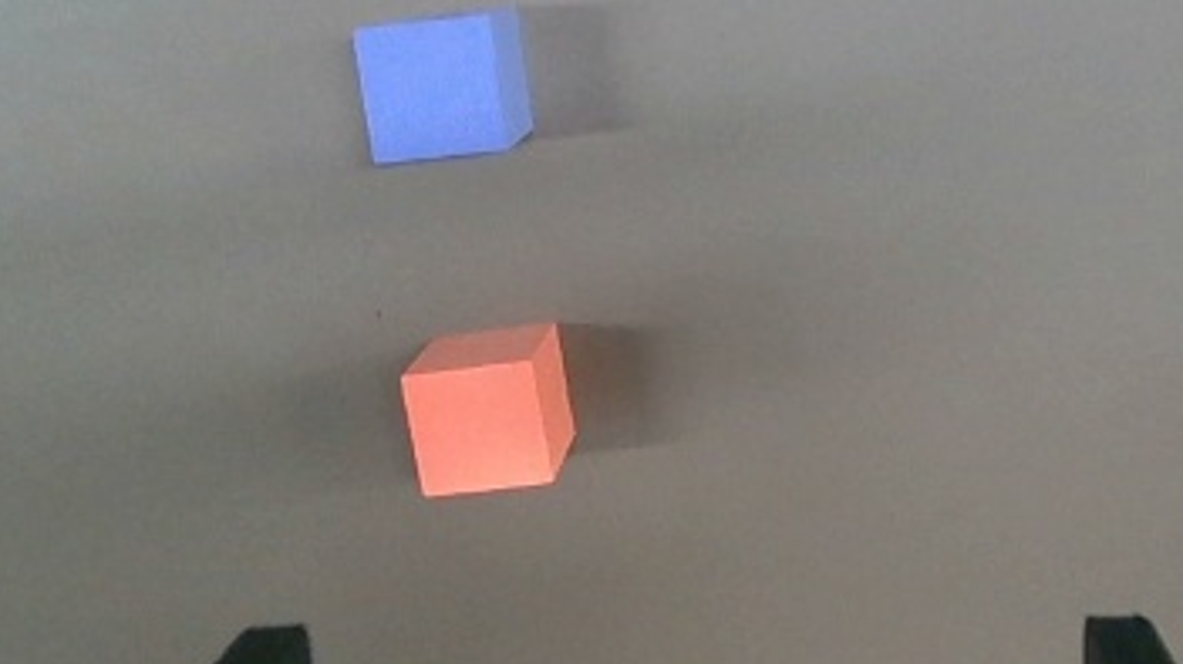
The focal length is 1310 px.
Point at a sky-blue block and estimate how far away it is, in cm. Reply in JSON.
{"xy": [446, 92], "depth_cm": 56.3}
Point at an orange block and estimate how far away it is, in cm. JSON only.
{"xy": [490, 416], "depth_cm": 59.7}
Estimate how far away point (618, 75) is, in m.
0.62
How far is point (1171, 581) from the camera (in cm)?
67.3
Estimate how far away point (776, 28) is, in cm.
61.9
